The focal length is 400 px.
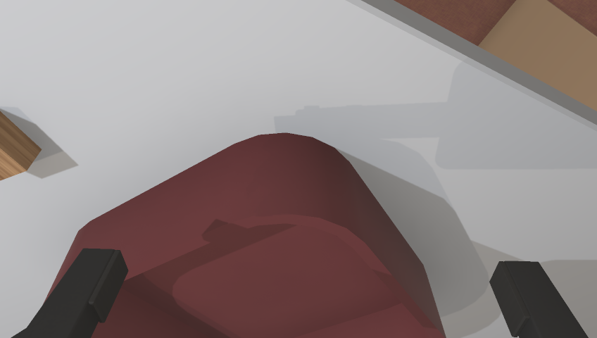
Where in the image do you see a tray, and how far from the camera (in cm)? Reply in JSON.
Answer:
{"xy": [262, 260], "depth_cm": 24.1}

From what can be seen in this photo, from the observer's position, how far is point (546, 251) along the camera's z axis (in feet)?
0.815

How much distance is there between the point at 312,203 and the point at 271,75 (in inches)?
2.14

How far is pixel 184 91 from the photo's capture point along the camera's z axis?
0.164 metres

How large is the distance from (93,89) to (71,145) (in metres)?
0.035

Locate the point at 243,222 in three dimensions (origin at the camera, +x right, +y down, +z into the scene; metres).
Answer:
(-0.020, 0.020, 0.147)

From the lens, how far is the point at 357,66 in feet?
0.521

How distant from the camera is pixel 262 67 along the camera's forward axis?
0.518 ft

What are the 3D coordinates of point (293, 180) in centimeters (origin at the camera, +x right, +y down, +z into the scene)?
(-0.2, 0.5, 15.8)

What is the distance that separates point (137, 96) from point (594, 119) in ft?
0.696

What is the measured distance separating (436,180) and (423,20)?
0.079 m

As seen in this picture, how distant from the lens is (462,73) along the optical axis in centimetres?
16.2

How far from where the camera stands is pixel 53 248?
232mm

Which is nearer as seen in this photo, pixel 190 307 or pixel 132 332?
pixel 132 332

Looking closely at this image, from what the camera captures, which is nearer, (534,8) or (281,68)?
(281,68)

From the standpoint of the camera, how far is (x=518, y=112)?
17.6 centimetres

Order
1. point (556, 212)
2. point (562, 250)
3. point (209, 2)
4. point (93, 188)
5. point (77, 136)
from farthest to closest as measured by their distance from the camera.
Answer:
point (562, 250), point (556, 212), point (93, 188), point (77, 136), point (209, 2)

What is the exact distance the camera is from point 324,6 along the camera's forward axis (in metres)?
0.142
